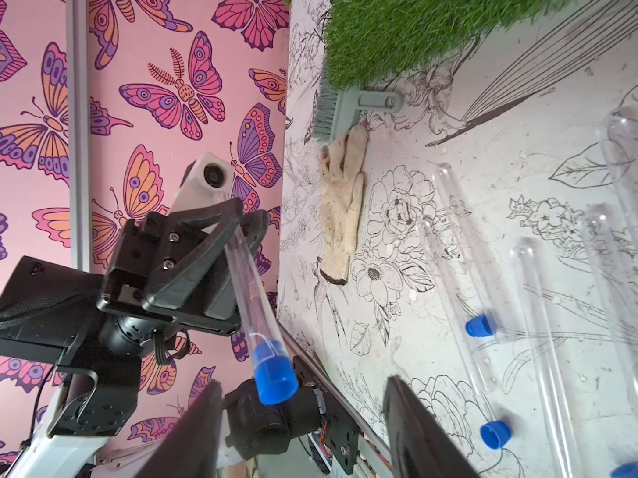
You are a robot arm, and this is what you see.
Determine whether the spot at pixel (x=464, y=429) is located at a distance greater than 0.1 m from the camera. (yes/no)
yes
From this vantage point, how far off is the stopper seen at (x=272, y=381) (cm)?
Around 11.5 cm.
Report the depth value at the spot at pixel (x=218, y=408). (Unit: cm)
It's roughly 9.2 cm from the lens.
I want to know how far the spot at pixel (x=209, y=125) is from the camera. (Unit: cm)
I'd say 64.8 cm.
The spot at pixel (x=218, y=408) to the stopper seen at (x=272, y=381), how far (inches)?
roughly 1.1 in
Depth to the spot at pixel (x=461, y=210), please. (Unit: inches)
10.8 in from the camera.
